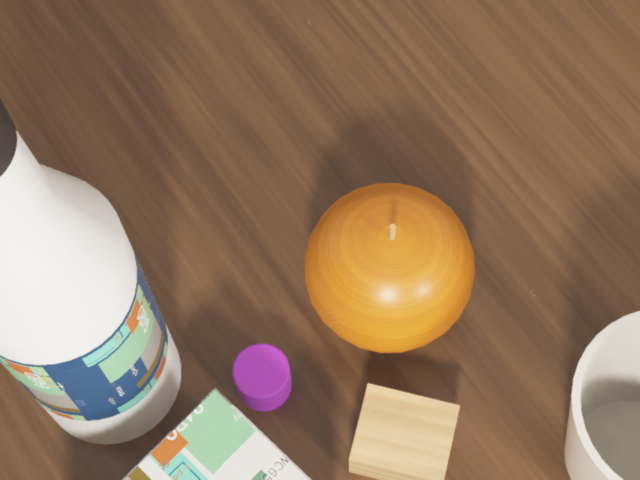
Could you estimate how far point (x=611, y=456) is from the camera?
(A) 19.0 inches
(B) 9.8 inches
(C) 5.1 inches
(A) 19.0 inches
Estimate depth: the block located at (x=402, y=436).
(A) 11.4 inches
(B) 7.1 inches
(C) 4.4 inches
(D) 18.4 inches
(D) 18.4 inches
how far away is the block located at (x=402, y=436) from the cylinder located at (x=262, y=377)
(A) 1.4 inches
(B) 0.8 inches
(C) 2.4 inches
(C) 2.4 inches
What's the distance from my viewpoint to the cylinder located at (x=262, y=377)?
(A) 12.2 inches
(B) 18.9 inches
(B) 18.9 inches
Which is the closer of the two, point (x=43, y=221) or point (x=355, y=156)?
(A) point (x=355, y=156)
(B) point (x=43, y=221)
(B) point (x=43, y=221)
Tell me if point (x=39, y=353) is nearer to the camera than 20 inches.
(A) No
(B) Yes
(B) Yes
